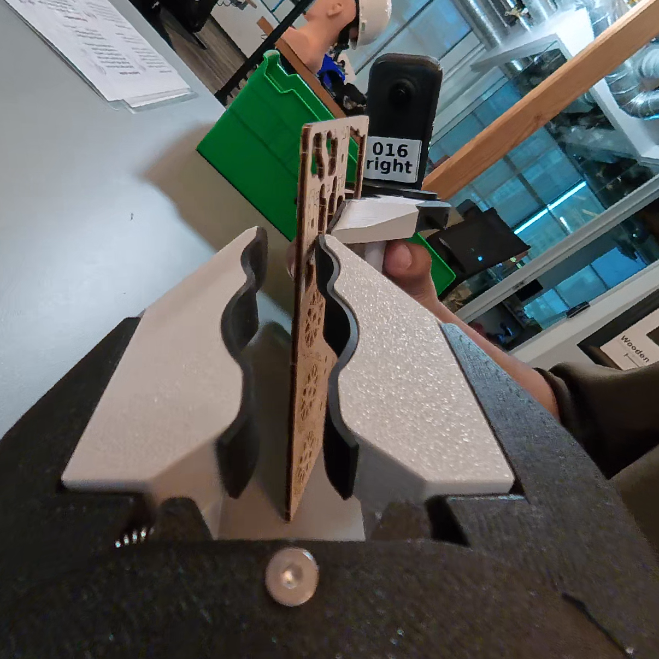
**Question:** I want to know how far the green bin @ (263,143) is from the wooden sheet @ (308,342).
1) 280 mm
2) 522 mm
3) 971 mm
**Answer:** 1)

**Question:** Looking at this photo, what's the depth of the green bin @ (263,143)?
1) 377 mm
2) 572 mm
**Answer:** 1)

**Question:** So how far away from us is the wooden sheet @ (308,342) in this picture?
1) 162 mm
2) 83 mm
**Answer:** 1)

